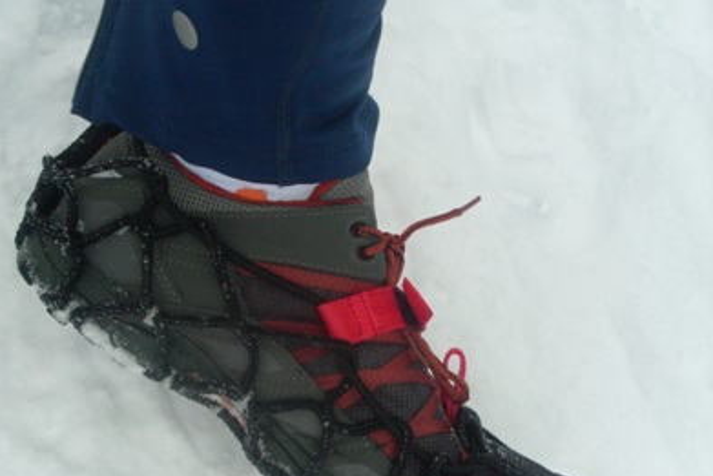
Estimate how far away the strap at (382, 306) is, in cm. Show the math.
Endpoints: (327, 332), (426, 301)
Physical span ≈ 4.8 cm
Span in pixels = √((426 − 327)² + (332 − 301)²) = 104 px
Focal length ≈ 900 px
Distance = focal length × physical span / span in pixels = 900 × 4.8 / 104 = 41.5 cm
